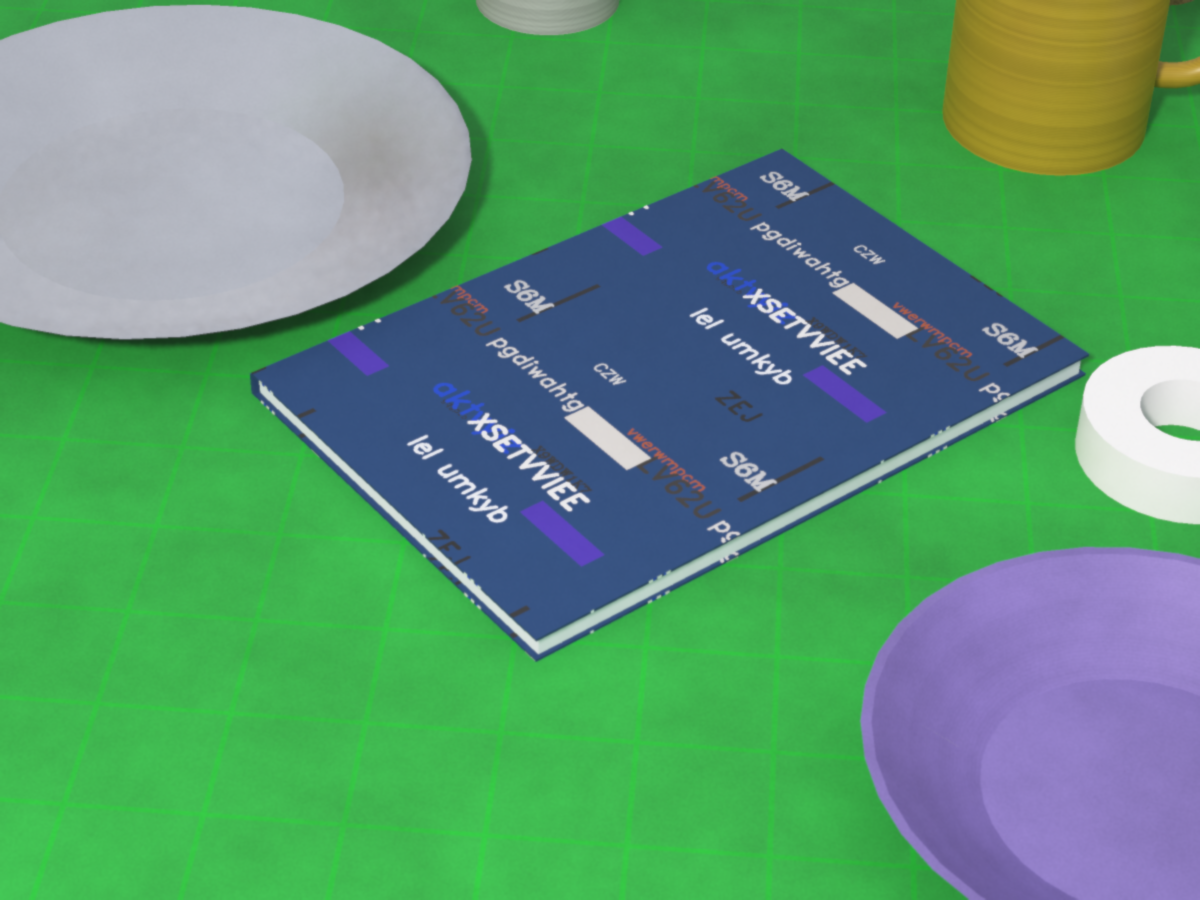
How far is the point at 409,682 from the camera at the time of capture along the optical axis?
0.72 metres

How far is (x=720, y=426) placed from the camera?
80.0 centimetres

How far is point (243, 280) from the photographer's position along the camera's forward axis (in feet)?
2.84

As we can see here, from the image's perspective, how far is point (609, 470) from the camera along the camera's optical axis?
782 mm

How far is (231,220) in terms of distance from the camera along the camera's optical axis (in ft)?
2.93

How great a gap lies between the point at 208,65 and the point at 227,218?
0.315 ft

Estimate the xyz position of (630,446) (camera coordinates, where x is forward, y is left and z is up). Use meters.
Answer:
(0.791, -0.010, 0.001)

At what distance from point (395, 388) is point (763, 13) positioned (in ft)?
0.98

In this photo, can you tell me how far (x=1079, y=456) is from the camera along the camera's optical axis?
803 mm

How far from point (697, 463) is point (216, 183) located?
0.780ft

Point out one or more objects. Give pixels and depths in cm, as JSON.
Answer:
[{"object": "plate", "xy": [211, 169], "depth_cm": 92.0}]

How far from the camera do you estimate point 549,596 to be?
2.415 feet

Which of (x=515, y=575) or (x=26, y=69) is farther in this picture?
(x=26, y=69)

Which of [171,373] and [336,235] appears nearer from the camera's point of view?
[171,373]

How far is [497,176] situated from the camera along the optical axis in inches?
36.50

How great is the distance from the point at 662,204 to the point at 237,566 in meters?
0.23

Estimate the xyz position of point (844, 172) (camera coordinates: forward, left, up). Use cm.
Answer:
(93.4, -9.2, 10.5)
